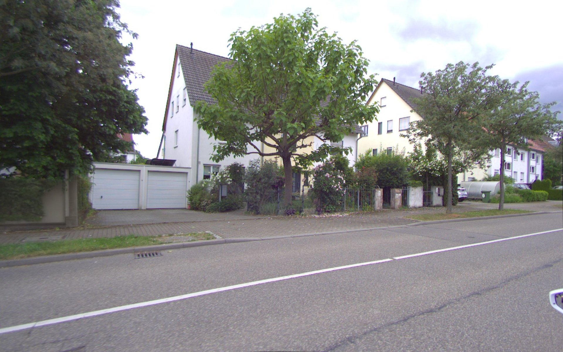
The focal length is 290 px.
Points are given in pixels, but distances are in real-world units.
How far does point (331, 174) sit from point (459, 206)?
8977 millimetres

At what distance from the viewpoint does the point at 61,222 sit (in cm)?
802

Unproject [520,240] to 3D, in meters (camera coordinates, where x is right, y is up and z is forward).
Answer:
(6.04, -1.53, 7.37)

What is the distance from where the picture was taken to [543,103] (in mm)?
14141

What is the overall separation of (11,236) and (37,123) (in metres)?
2.63

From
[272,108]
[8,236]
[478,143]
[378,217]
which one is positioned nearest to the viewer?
[8,236]

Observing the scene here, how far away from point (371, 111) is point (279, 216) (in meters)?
6.45

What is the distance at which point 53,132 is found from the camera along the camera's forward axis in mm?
7584

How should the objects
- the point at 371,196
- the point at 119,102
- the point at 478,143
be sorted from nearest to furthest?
the point at 119,102, the point at 371,196, the point at 478,143

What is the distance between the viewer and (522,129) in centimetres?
1573

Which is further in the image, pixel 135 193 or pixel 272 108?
pixel 135 193

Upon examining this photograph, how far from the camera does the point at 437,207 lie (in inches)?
597

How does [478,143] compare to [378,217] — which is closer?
[378,217]

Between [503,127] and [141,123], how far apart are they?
1860 centimetres

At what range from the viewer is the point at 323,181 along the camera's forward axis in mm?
12318

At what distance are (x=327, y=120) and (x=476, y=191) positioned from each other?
18825 millimetres

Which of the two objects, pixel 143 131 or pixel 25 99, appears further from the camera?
pixel 143 131

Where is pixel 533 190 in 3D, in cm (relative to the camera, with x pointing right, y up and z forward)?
(2205, -101, 2549)

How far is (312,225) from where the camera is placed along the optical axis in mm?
9284

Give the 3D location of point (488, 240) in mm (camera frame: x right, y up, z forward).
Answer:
(5153, -1508, 7275)

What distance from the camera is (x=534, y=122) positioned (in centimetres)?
1520

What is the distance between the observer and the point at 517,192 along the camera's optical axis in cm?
2433

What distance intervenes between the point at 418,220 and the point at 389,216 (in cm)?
107
